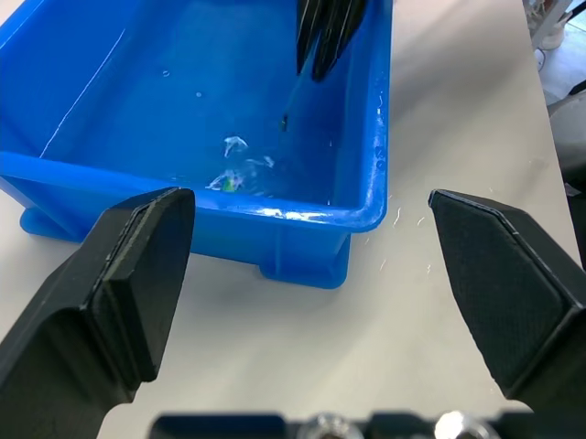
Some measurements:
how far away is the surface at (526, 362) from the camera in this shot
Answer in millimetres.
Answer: 62 mm.
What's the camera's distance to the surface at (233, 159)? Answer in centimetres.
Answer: 23.9 cm.
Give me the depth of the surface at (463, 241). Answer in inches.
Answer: 3.2 in.
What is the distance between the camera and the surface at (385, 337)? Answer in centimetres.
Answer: 20.4 cm.
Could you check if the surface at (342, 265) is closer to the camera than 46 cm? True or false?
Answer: True.
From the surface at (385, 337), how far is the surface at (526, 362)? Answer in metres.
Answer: 0.149 m.
